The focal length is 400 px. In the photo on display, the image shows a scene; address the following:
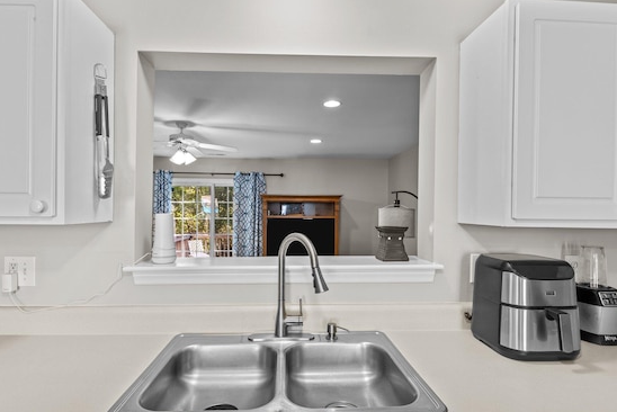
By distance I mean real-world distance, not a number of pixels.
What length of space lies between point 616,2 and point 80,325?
2382 mm

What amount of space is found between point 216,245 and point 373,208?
2933 millimetres

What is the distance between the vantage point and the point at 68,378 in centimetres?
106

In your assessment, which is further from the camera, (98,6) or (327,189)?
(327,189)

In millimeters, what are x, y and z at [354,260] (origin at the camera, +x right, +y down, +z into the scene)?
(187, 224, 1642)

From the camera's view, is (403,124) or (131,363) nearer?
(131,363)

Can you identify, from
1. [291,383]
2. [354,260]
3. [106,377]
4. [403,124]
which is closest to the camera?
[106,377]

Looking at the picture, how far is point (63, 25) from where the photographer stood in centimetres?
112

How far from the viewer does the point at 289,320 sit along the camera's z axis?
1.43m

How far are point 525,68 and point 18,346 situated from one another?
1.85m

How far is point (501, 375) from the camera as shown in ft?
3.66

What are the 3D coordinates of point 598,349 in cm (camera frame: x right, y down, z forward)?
(96, 48, 134)

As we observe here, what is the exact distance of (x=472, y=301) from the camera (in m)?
1.52

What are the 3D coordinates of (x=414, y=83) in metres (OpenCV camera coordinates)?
(0.79, -0.91, 3.00)

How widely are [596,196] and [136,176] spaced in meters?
1.56

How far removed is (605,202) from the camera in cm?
127

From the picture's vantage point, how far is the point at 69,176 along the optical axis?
3.76 ft

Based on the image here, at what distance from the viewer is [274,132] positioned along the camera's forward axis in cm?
483

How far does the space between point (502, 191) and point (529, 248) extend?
0.48 m

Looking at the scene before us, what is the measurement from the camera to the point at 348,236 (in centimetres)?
736

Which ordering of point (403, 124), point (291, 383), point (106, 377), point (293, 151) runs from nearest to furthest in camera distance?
1. point (106, 377)
2. point (291, 383)
3. point (403, 124)
4. point (293, 151)

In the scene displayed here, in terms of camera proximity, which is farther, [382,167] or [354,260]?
[382,167]

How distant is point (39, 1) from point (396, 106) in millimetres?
2968
